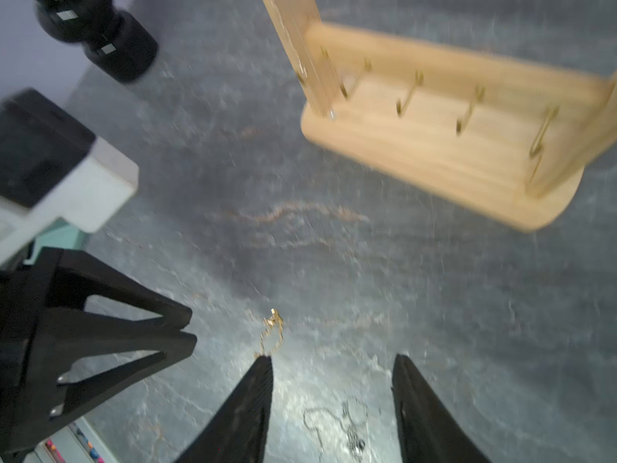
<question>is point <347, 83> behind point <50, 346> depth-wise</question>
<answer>Yep</answer>
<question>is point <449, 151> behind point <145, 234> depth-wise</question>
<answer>Nope</answer>
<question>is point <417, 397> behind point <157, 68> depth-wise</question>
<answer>Nope</answer>
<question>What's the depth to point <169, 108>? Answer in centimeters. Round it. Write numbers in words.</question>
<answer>Thirty-nine centimetres</answer>
